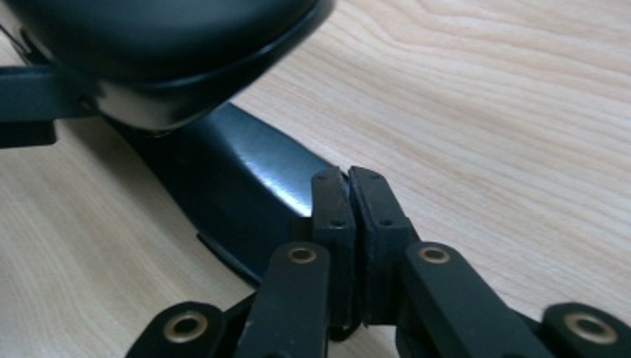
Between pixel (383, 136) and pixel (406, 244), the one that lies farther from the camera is pixel (383, 136).
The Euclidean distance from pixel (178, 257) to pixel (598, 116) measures 16.7 centimetres.
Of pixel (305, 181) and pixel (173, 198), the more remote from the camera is pixel (173, 198).
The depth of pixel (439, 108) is 14.8 centimetres.
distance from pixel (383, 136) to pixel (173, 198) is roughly 8.8 centimetres
